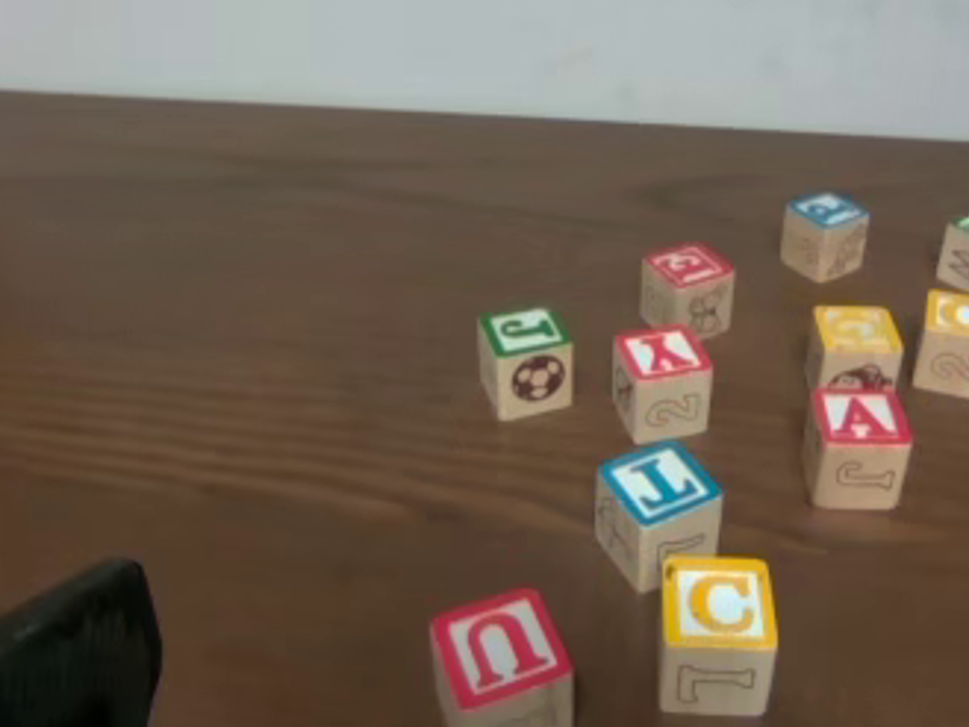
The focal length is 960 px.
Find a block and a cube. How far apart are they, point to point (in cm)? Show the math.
Block: at (505, 663), depth ~ 24.3 cm
Cube: at (655, 493), depth ~ 29.6 cm
Gap across the image ~ 5.2 cm
Depth gap = 29.6 - 24.3 = 5.3 cm
Distance = sqrt(gap across the image**2 + depth gap**2) = sqrt(5.2**2 + 5.3**2) = 7.4 cm
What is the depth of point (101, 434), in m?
0.36
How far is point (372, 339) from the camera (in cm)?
41.3
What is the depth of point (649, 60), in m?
0.60
